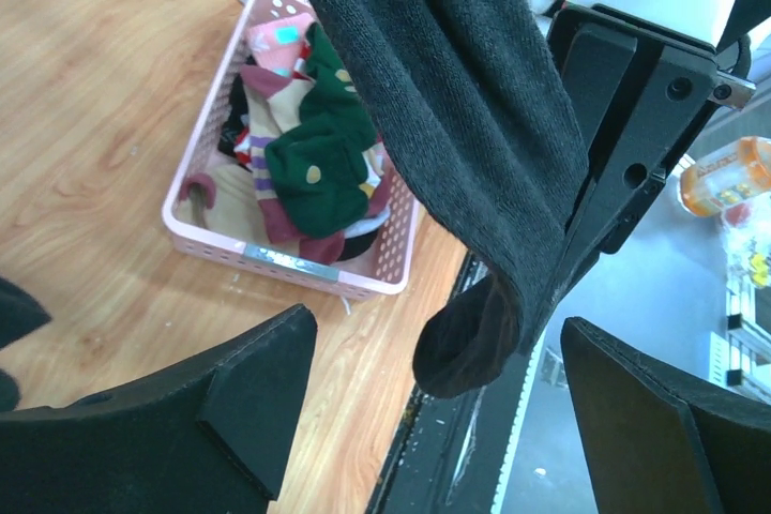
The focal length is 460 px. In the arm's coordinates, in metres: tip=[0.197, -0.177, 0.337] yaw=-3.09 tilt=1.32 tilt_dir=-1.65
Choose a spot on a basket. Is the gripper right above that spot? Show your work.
Basket: at (196, 240)
Where the gripper would land: (273, 409)
Gap right in the image ~ -0.089 m
Gap up in the image ~ 0.112 m
Image right, in the arm's axes = (cos(yaw), sin(yaw)) = (cos(-3.09), sin(-3.09)) = (-0.999, -0.052)
Image up, in the arm's axes = (-sin(yaw), cos(yaw)) = (0.052, -0.999)
Move = gap right * image right + gap up * image up = -0.089 * (-0.999, -0.052) + 0.112 * (0.052, -0.999) = (0.095, -0.107) m
Goal = tip + move = (0.197, -0.177) + (0.095, -0.107) = (0.292, -0.284) m
Length of the move = sqrt(0.095**2 + (-0.107)**2) = 0.143 m
Lined up (within 0.02 m)? 0.143 >= 0.02, so no
